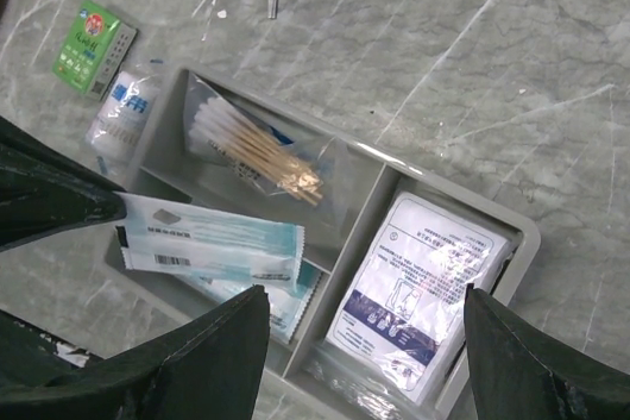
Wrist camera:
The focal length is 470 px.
(1) Measured only along the gripper's pointing direction, how far away from the fingertips is the white packet at (176,238)?
Solution: Estimated 7.3cm.
(2) How far are the gripper fingertips from the green packet at (96,44)?
Solution: Distance is 29.1cm.
(3) Where does the white packet at (176,238) sit, left or right, with respect to the gripper?
Solution: Left, judging by the image.
(4) If you want to line up with the grey divided tray at (161,173), is it a left or a right move?
Solution: It's left for the grey divided tray at (161,173).
(5) Can you tell how far the grey divided tray at (161,173) is from the camera?
Solution: The grey divided tray at (161,173) sits about 29.2cm away.
